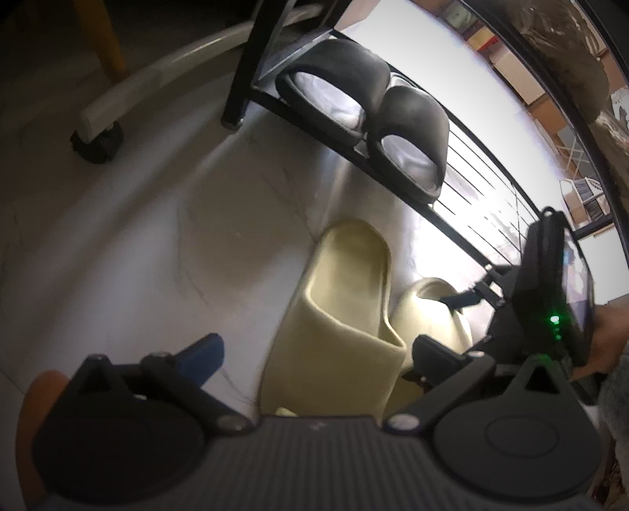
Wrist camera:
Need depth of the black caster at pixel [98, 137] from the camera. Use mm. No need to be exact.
177 mm.
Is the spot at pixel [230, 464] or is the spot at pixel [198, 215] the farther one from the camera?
The spot at pixel [198, 215].
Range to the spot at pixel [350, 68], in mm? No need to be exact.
245 mm.
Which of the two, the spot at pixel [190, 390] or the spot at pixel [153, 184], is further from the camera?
The spot at pixel [153, 184].
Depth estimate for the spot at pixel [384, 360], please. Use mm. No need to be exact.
211 mm.
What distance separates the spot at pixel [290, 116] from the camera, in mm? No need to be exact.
256 mm.
